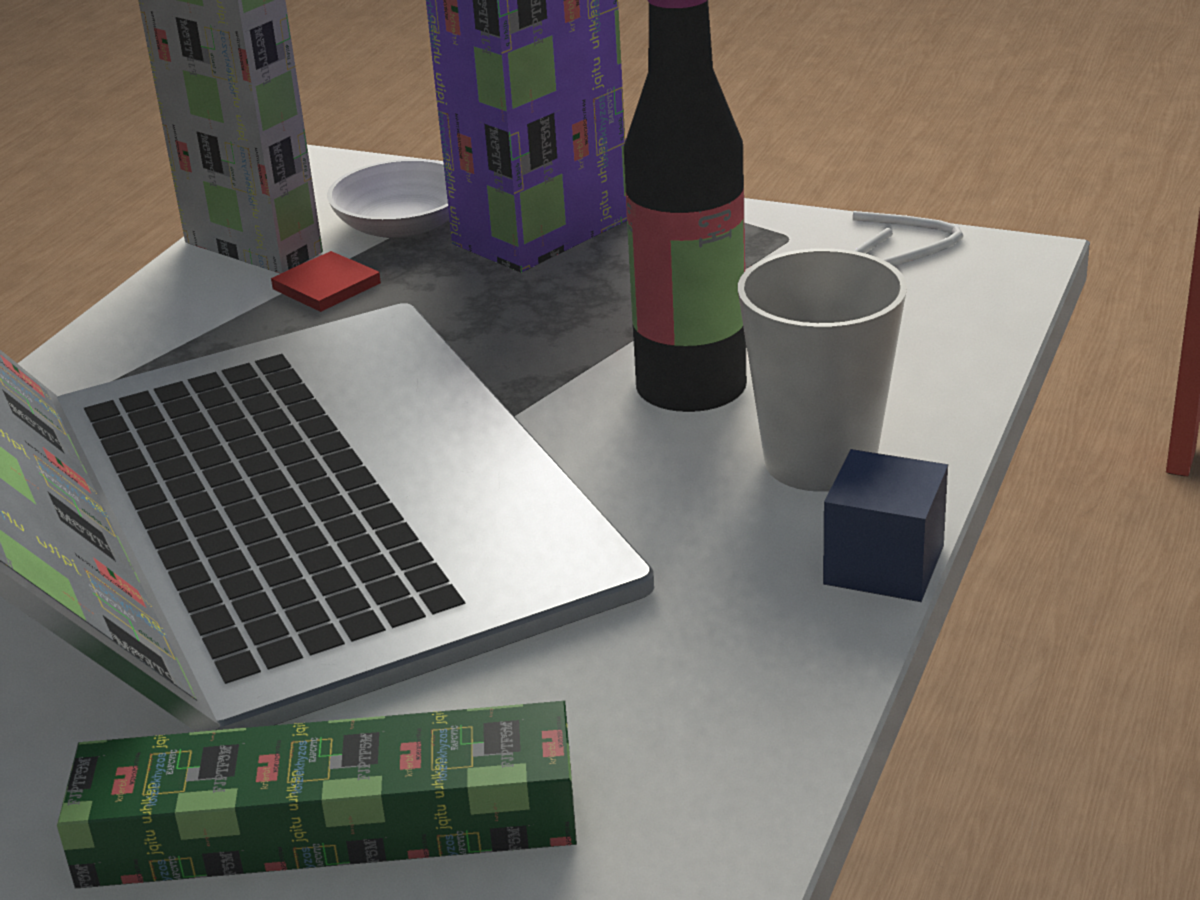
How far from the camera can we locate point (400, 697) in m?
0.795

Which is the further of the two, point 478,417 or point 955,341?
point 955,341

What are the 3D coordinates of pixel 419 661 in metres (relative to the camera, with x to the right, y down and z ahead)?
(-0.078, 0.091, 0.800)

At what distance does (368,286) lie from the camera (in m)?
1.117

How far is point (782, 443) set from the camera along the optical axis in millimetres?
900

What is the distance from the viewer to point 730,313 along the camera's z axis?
3.141 ft

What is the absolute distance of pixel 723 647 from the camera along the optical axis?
81.2cm

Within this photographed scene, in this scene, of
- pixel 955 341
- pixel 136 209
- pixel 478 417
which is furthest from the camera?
pixel 136 209

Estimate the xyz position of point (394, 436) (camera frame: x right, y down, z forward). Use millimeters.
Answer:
(-105, -7, 951)

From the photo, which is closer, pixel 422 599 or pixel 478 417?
pixel 422 599

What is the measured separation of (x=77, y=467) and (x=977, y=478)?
44.2 cm

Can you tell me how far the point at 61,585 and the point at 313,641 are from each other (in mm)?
118

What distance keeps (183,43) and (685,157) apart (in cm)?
35.8

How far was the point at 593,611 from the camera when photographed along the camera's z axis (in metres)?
0.832

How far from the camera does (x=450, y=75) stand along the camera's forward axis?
1092 mm

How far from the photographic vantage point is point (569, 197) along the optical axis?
113.2 centimetres

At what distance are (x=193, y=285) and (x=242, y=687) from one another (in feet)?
1.360

